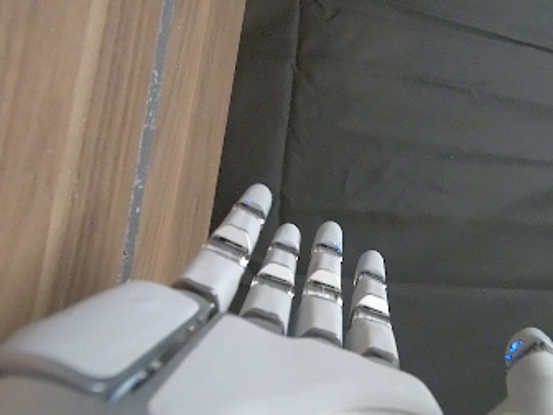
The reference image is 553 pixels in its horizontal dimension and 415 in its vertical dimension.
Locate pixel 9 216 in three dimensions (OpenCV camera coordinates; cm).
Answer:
(-9.5, 0.5, 15.9)

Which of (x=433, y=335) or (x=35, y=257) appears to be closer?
(x=35, y=257)

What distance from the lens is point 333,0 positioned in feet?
1.858

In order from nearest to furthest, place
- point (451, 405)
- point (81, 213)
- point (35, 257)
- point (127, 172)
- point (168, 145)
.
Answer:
point (35, 257)
point (81, 213)
point (127, 172)
point (168, 145)
point (451, 405)

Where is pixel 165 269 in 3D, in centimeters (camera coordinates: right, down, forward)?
(-9.6, 5.4, 35.7)

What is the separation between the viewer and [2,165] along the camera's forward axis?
6.05 inches

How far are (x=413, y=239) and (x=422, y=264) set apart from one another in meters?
0.039

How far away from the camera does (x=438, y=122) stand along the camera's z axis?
0.554 metres

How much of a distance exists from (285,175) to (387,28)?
0.258 metres

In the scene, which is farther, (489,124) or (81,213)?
(489,124)

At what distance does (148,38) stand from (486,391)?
632 millimetres

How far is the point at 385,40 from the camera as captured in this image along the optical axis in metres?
0.562

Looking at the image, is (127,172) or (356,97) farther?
(356,97)

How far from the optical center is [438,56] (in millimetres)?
560

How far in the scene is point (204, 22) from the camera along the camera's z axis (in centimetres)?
38.2

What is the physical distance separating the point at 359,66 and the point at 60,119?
1.520 ft

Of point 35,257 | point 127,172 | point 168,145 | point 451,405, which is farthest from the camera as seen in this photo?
point 451,405

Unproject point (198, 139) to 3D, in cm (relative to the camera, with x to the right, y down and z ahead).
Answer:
(-7.5, -6.3, 41.7)

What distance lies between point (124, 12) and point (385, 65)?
0.426 metres

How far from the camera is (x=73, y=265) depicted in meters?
0.205

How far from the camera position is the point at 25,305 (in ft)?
0.569

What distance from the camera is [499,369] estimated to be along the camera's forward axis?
534 millimetres

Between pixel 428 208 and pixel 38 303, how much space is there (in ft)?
1.651
